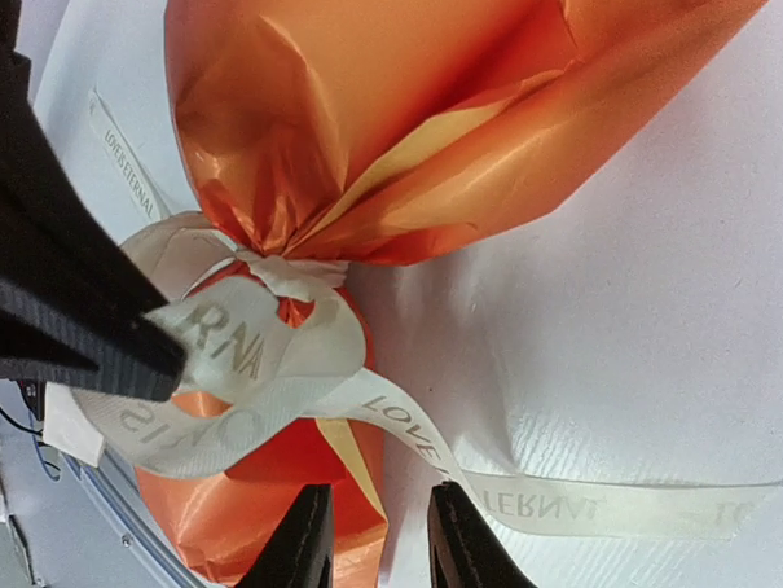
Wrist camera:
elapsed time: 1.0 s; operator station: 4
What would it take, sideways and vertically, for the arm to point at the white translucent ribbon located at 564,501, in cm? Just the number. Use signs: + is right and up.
[7.0, -5.6]
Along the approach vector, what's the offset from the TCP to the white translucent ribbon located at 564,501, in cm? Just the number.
3.2
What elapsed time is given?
The elapsed time given is 1.0 s.
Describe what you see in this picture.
Dark gripper fingers are close to a shiny orange wrapped package with a pale, lettered ribbon around its gathered neck, on a white surface.
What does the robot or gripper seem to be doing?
It seems to be handling the ribbon on a wrapped package, perhaps to tie or untie the bow.
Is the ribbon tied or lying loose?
It is tied, with its long ends trailing loose.
